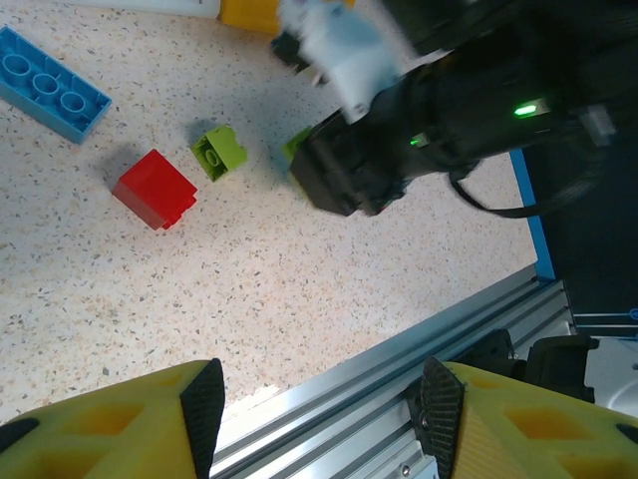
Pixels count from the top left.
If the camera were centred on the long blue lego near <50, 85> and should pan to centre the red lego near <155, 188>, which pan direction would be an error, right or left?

left

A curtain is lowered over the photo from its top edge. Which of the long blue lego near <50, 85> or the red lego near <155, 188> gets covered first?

the long blue lego

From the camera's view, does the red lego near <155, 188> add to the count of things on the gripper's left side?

yes

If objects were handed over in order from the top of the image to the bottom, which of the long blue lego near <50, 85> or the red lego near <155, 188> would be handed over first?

the long blue lego

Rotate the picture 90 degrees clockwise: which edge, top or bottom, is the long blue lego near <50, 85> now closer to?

top

